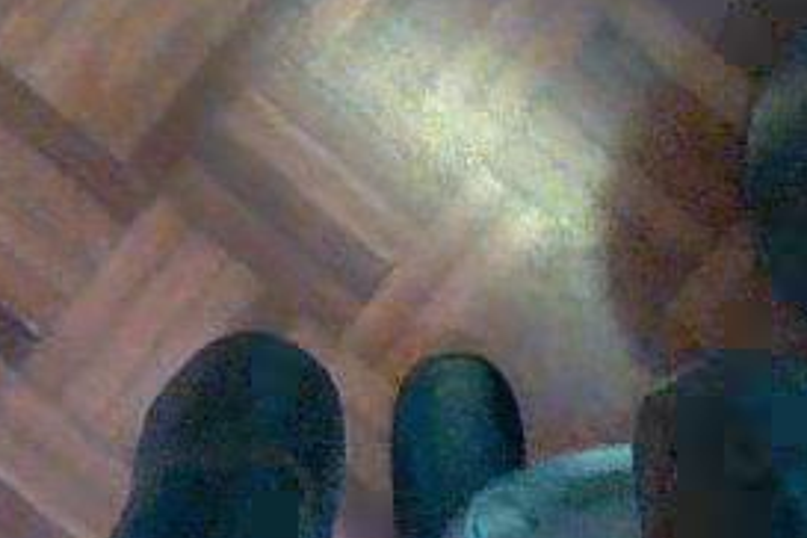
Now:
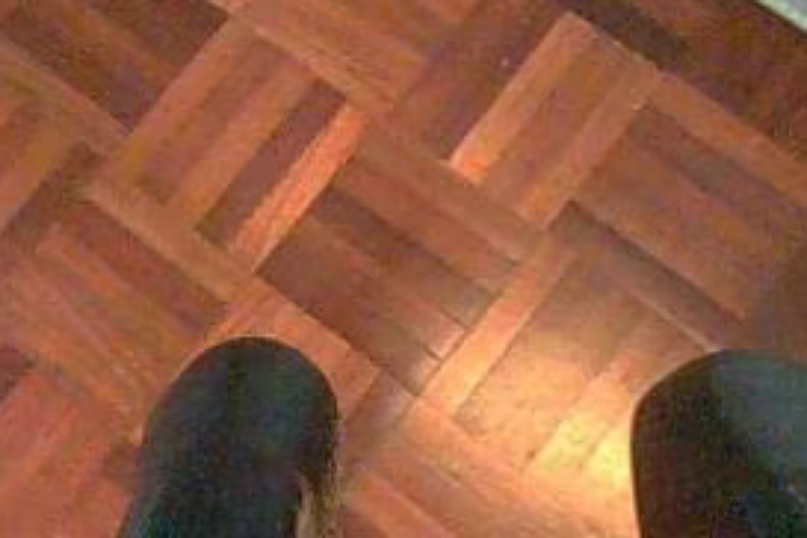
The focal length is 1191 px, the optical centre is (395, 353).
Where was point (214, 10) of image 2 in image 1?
out of view
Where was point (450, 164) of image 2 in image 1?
out of view
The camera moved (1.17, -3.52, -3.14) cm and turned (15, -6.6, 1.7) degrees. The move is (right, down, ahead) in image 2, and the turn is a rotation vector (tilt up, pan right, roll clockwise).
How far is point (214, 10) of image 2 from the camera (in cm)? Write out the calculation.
Same point in image 1: out of view, so can't triangulate
Depth by eye: about 72.8 cm
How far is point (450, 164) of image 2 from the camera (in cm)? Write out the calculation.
Same point in image 1: out of view, so can't triangulate
Depth by eye: about 69.5 cm
